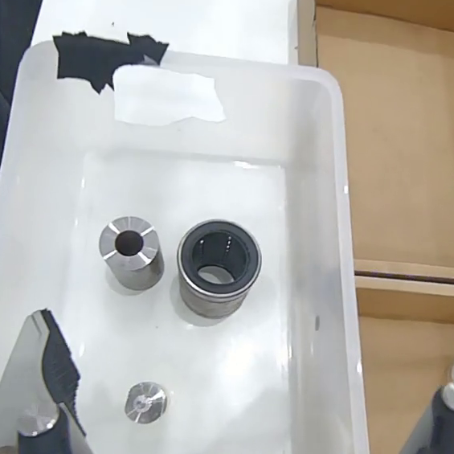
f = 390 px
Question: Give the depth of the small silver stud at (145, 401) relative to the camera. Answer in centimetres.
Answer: 24 centimetres

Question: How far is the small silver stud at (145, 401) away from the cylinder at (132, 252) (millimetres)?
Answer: 99 millimetres

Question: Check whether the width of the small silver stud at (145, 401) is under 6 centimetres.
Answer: yes

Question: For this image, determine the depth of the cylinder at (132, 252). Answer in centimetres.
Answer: 26 centimetres

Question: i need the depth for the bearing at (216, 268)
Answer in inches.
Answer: 12 inches

